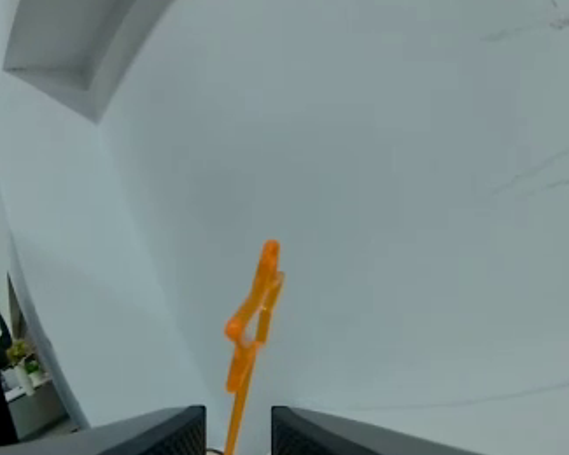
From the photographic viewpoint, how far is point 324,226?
25.5 centimetres

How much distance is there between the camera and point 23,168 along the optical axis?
286 millimetres

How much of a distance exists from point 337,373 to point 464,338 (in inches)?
5.37

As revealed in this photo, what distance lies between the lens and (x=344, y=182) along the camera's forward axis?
241mm

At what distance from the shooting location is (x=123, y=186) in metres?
0.405

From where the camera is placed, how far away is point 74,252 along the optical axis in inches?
12.05

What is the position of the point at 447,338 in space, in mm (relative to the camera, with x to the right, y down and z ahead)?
(149, 92, 210)

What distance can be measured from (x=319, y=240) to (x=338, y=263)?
2.9 centimetres

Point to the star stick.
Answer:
(252, 308)

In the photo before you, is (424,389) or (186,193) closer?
(424,389)

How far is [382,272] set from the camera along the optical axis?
0.234m

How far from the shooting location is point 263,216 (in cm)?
28.5

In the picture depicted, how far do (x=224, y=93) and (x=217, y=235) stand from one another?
165 millimetres

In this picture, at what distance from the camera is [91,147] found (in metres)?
0.397

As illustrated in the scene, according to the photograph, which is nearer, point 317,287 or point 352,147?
point 352,147

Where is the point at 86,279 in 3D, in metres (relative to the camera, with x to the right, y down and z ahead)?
(-0.278, 0.064, 0.305)

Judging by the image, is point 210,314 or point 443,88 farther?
point 210,314

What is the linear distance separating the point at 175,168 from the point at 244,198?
0.120 metres
